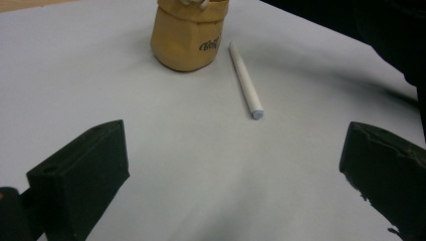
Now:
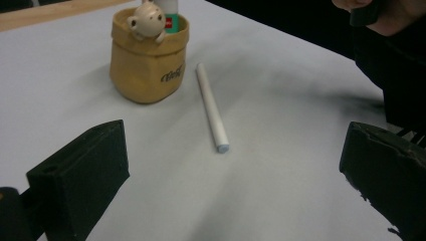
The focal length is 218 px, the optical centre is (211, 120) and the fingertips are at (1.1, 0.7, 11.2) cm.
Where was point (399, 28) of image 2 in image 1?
out of view
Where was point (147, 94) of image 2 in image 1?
[185, 62]
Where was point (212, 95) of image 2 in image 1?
[245, 68]
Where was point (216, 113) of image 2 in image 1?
[250, 84]
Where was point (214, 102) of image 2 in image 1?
[248, 74]
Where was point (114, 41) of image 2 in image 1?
[159, 8]
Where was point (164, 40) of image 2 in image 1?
[207, 7]
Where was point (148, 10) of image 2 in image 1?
out of view
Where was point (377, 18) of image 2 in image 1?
out of view
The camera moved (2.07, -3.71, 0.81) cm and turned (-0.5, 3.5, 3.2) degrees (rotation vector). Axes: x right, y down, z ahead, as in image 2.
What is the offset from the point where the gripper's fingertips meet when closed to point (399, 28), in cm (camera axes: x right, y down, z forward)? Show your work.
Match in image 1: out of view, so can't triangulate
Estimated depth ≈ 23.0 cm
Right of the camera ≈ 20.0 cm
Down from the camera ≈ -9.8 cm
From the fingertips = (right, down, depth) − fingertips = (20.0, -9.8, 23.0) − (1.1, 0.7, 11.2) = (18.9, -10.5, 11.8) cm
If I closed now, would that point be between the fingertips? no
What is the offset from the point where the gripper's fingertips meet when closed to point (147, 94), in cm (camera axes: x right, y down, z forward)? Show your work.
Match in image 1: (185, 62)
Lens distortion: small
With the camera's turn undone = (185, 62) rotated by (0.5, -3.5, -3.2) degrees = (168, 61)
Shift in y = 61 − 94 = -33 px
Pixels from centre = 61 − 120 = -59 px
Depth = (focal length × move down − pixels from centre × move ahead) / shift = (218 × (-3.71) − (-59) × 0.81) / (-33) = (-808.78 − (-47.79)) / (-33) = -760.99 / (-33) = 23.1 cm
Right of the camera = (x − centre x) × depth / focal length = (147 − 211) × 23.1 / 218 = -6.8 cm
Down from the camera = (y − centre y) × depth / focal length = (94 − 120) × 23.1 / 218 = -2.8 cm
From the fingertips = (right, down, depth) − fingertips = (-6.8, -2.8, 23.1) − (1.1, 0.7, 11.2) = (-7.9, -3.5, 11.9) cm
If I closed now, would that point be between the fingertips? no
